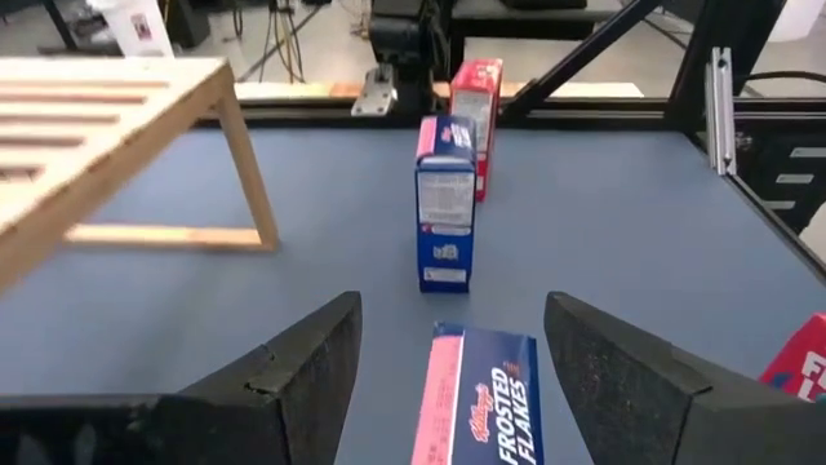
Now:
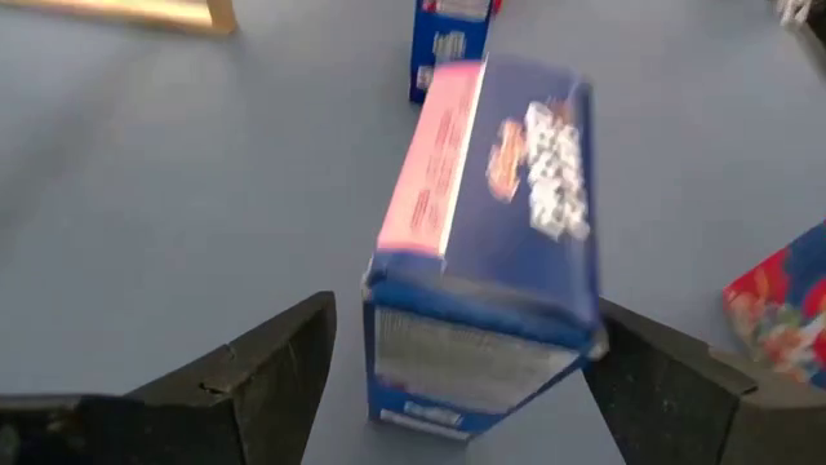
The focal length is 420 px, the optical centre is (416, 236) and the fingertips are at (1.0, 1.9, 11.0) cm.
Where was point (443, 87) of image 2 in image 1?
[438, 354]
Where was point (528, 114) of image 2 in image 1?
[491, 379]
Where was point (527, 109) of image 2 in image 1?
[490, 374]
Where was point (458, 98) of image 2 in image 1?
[448, 367]
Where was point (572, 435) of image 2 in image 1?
out of view
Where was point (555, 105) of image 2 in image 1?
[508, 368]
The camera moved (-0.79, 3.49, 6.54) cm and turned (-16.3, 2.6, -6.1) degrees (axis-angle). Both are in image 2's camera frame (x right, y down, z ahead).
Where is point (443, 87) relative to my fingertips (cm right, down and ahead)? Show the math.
Same point in image 1: (438, 354)
Lens distortion: small
Without the rotation = (438, 354) rotated by (16.3, -2.6, 6.1) degrees = (412, 232)
Parallax in y = 232 − 87 = 145 px
Pixels from centre = 232 − 236 = -4 px
Depth = (focal length × move down − pixels from centre × move ahead) / parallax = (420 × 3.49 − (-4) × 6.54) / 145 = (1465.8 − (-26.16)) / 145 = 1491.96 / 145 = 10.3 cm
Right of the camera = (x − centre x) × depth / focal length = (443 − 416) × 10.3 / 420 = 0.7 cm
Down from the camera = (y − centre y) × depth / focal length = (87 − 236) × 10.3 / 420 = -3.7 cm
Offset = (right, down, depth) − fingertips = (0.7, -3.7, 10.3) − (1.0, 1.9, 11.0) = (-0.3, -5.6, -0.7) cm
Between the fingers? no
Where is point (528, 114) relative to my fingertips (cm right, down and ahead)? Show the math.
Same point in image 1: (491, 379)
Lens distortion: small
Without the rotation = (491, 379) rotated by (16.3, -2.6, 6.1) degrees = (459, 260)
Parallax in y = 260 − 114 = 146 px
Pixels from centre = 260 − 236 = 24 px
Depth = (focal length × move down − pixels from centre × move ahead) / parallax = (420 × 3.49 − 24 × 6.54) / 146 = (1465.8 − 156.96) / 146 = 1308.84 / 146 = 9.0 cm
Right of the camera = (x − centre x) × depth / focal length = (528 − 416) × 9.0 / 420 = 2.4 cm
Down from the camera = (y − centre y) × depth / focal length = (114 − 236) × 9.0 / 420 = -2.6 cm
Offset = (right, down, depth) − fingertips = (2.4, -2.6, 9.0) − (1.0, 1.9, 11.0) = (1.4, -4.5, -2.0) cm
Between the fingers? no
